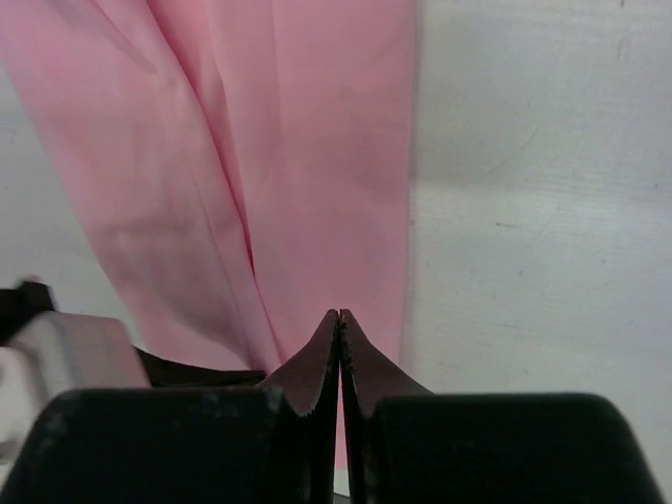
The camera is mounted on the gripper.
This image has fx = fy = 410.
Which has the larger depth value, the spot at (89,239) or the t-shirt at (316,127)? I'd go with the spot at (89,239).
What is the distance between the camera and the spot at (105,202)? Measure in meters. Roughly 0.271 meters from the viewpoint.
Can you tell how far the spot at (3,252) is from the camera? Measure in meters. Its depth is about 0.327 meters.
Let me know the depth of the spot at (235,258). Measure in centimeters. Roughly 26.6 centimeters from the viewpoint.
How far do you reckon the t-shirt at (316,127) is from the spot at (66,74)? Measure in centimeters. Around 14.8 centimeters.
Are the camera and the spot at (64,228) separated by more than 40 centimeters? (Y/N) N
